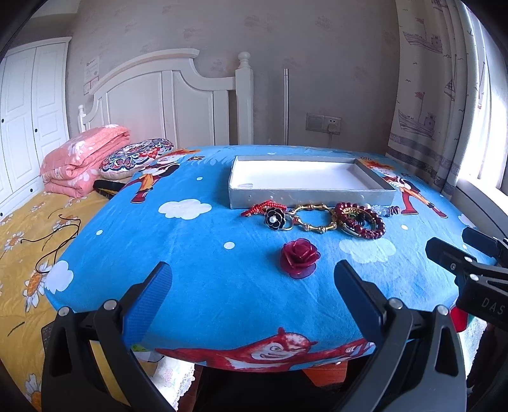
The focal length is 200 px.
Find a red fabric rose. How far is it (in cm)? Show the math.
Location: (298, 255)
Opposite edges: (286, 272), (311, 243)
Apparent size = sqrt((311 - 286)^2 + (272 - 243)^2) = 38 px
Physical size: about 3.8 cm
Distance from the camera = focal length * physical size / apparent size = 200 * 3.8 / 38 = 20.0 cm
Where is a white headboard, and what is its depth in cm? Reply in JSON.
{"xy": [157, 95], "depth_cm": 89.2}
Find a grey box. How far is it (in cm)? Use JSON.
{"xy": [290, 181], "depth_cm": 37.1}
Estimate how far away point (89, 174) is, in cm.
74.7
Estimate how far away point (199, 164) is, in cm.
47.1
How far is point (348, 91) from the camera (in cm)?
73.9
